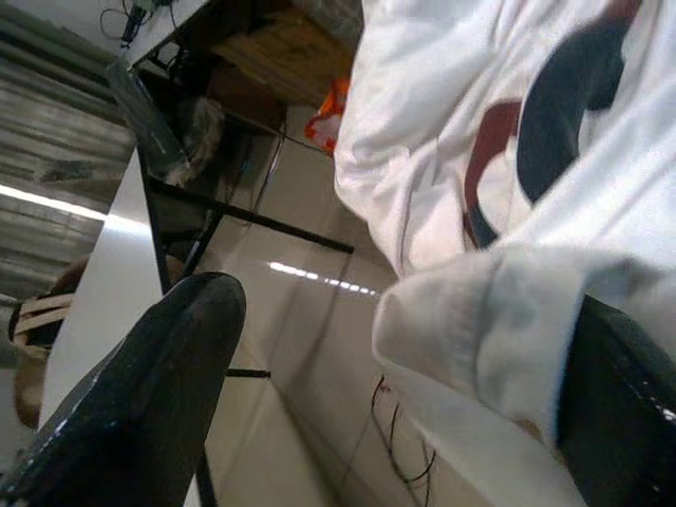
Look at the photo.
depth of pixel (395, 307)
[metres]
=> 0.103 metres, roughly.
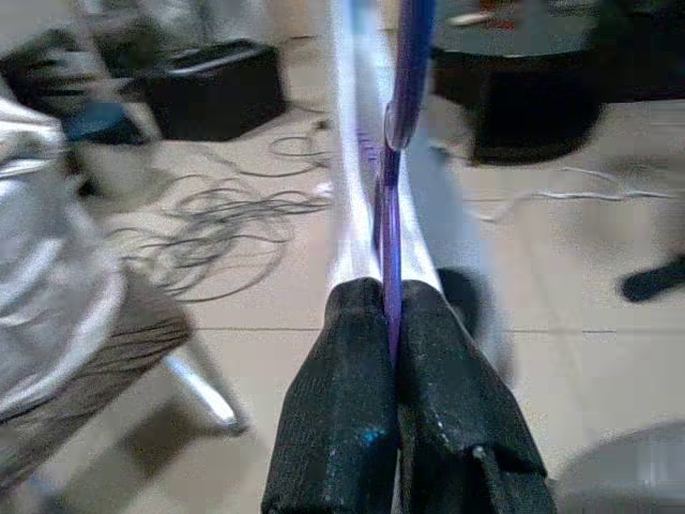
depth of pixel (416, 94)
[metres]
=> 0.074 metres, roughly.
